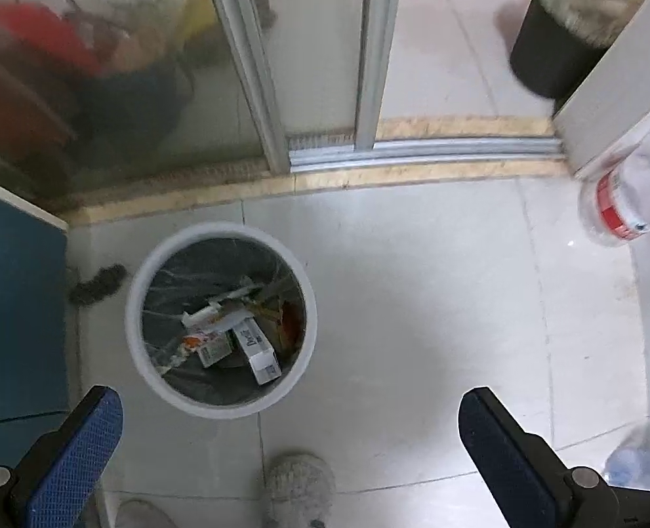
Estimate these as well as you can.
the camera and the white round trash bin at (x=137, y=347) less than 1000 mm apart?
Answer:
Yes
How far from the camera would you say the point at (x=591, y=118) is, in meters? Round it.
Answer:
0.71 m
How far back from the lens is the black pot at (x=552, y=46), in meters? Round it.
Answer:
0.70 m
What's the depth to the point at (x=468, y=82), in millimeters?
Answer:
880 mm
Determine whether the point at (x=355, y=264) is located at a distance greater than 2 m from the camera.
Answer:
No
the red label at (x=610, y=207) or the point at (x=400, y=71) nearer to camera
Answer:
The red label at (x=610, y=207)
